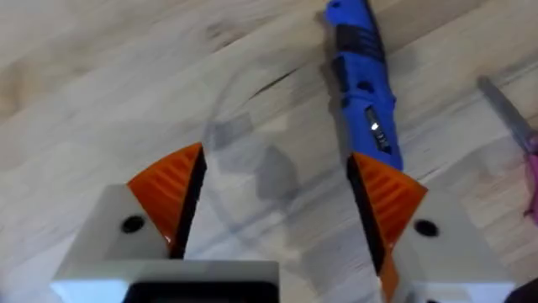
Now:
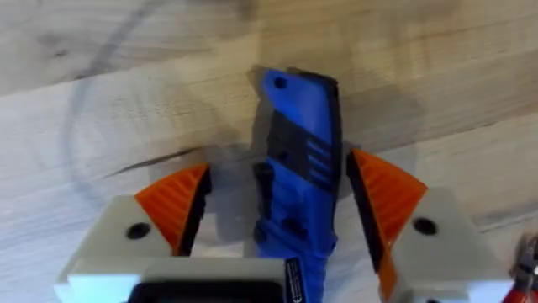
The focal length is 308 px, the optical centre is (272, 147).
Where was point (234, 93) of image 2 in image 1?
[309, 31]
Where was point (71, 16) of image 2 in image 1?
[219, 13]
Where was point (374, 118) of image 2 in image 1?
[397, 23]
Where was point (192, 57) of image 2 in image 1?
[282, 17]
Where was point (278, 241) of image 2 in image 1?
[358, 98]
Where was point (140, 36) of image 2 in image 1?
[253, 14]
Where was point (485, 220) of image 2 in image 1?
[507, 75]
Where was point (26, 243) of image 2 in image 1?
[212, 149]
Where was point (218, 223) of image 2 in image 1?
[318, 115]
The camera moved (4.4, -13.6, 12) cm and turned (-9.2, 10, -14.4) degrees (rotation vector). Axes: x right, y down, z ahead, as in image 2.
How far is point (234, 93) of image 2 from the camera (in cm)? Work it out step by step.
Same point in image 1: (309, 31)
Lens distortion: small
Corrected for the turn = (309, 31) rotated by (9.2, -10, 14.4) degrees = (292, -20)
Shift in y = -20 - 93 = -113 px
Pixels from centre = -20 - 147 = -167 px
Depth = (focal length * move down - pixels from centre * move ahead) / shift = (308 * (-13.6) - (-167) * 12) / (-113) = (-4188.8 - (-2004)) / (-113) = -2184.8 / (-113) = 19.3 cm
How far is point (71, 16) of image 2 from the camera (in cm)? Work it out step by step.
Same point in image 1: (219, 13)
Lens distortion: small
Corrected for the turn = (219, 13) rotated by (9.2, -10, 14.4) degrees = (201, -75)
Shift in x = 201 - 71 = 130 px
Pixels from centre = 201 - 272 = -71 px
Depth = (focal length * move right - pixels from centre * move ahead) / shift = (308 * 4.4 - (-71) * 12) / 130 = (1355.2 - (-852)) / 130 = 2207.2 / 130 = 17.0 cm
